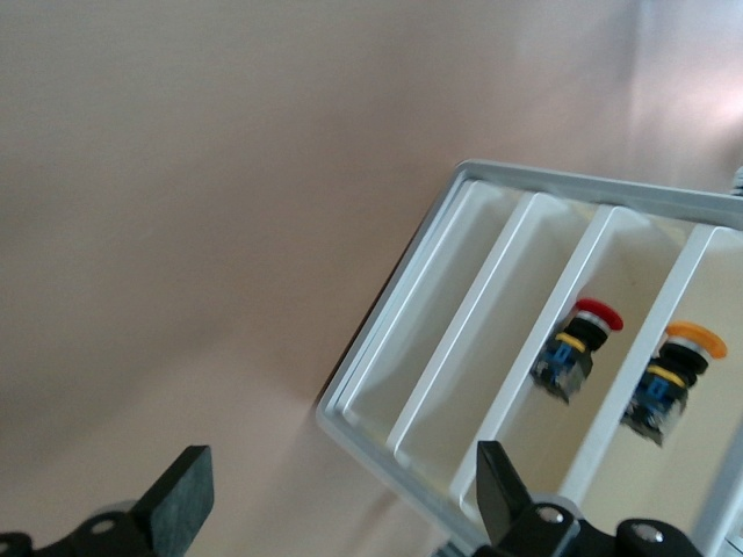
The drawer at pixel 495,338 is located 24 cm from the end effector's fingertips.
